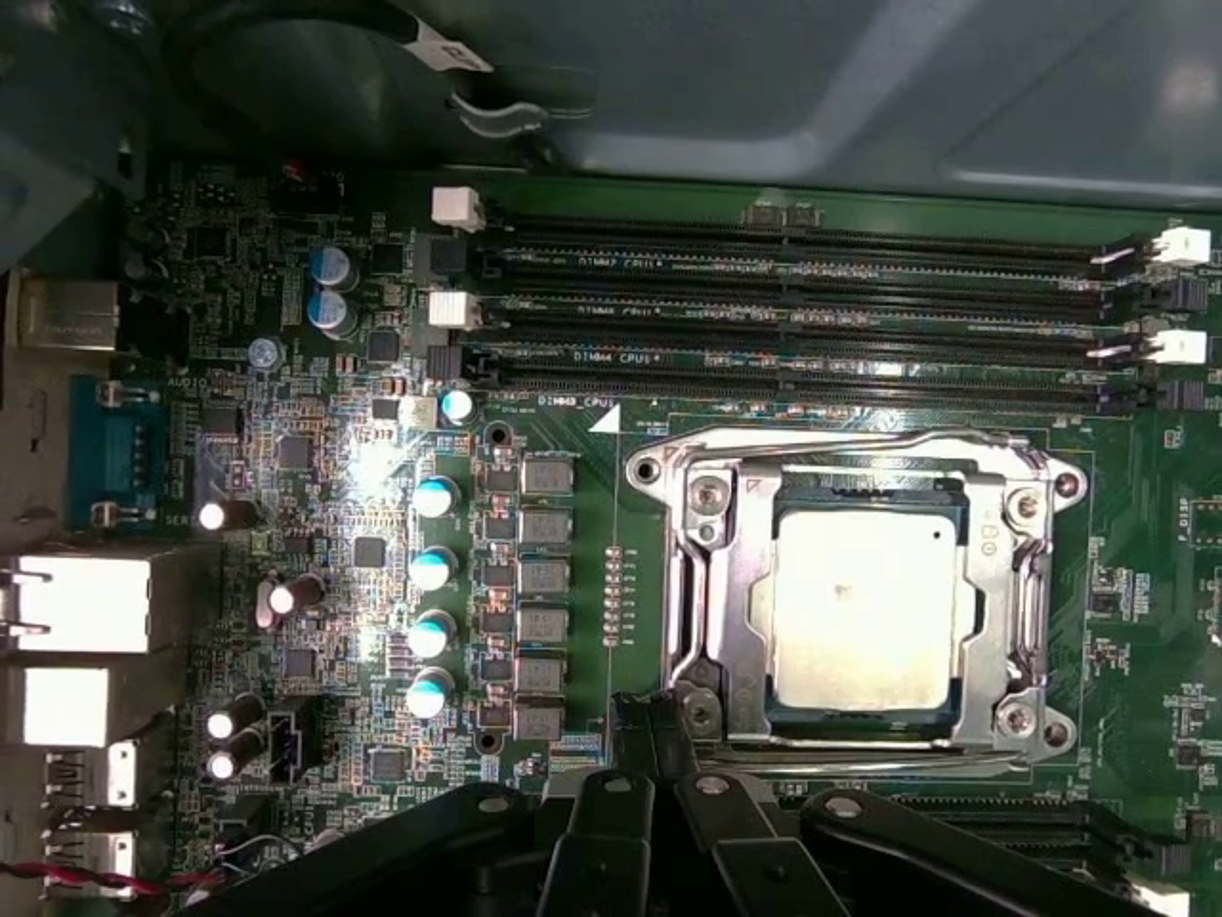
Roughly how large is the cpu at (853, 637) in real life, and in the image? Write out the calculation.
Actual size ≈ 4.4 cm
Edge pixels: (853, 509), (853, 711)
Apparent size = 711 − 509 = 202 px
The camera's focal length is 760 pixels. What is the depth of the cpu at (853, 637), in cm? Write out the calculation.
Depth = focal length × actual size / apparent size = 760 × 4.4 / 202 = 16.6 cm
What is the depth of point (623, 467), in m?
0.167
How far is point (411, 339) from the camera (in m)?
0.165
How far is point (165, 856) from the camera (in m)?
0.161
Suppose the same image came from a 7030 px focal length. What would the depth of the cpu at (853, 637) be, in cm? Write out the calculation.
Depth = focal length × actual size / apparent size = 7030 × 4.4 / 202 = 153.1 cm
